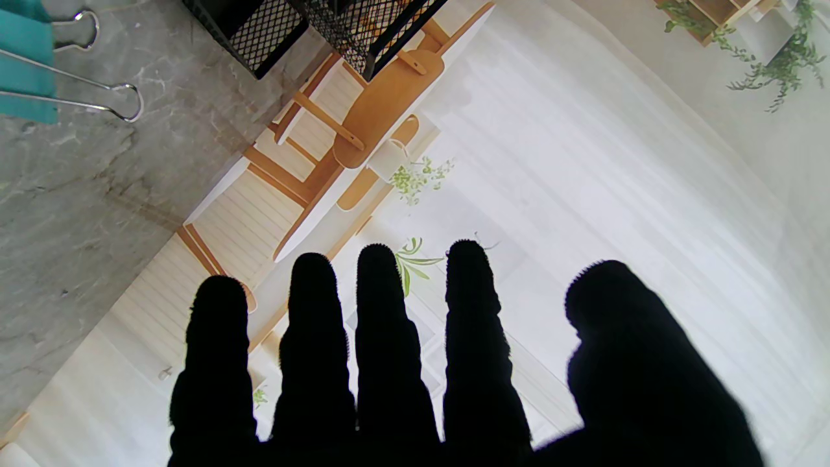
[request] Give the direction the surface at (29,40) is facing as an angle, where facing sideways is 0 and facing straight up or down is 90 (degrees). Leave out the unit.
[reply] 54
